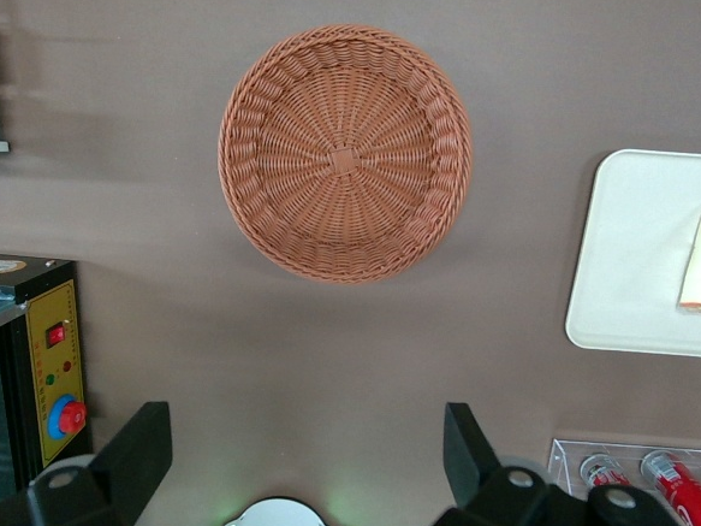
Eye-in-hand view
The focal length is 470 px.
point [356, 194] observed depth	0.59 meters
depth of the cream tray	0.61 meters
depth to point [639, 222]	0.60 meters
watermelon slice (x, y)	not in frame
